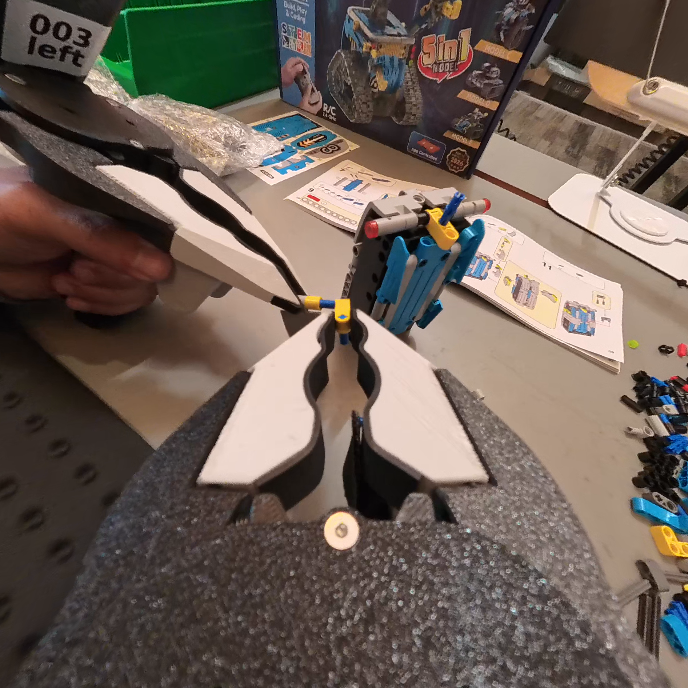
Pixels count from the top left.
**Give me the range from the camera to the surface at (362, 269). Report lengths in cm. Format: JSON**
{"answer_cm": 18.2}

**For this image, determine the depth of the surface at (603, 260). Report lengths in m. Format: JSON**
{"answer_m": 0.350}

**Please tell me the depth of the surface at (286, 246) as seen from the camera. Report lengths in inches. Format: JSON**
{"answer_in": 11.4}

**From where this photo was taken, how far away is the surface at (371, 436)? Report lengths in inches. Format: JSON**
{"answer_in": 2.9}

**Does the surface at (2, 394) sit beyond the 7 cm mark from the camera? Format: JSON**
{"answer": true}

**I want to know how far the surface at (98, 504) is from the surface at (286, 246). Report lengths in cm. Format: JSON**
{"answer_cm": 23.6}

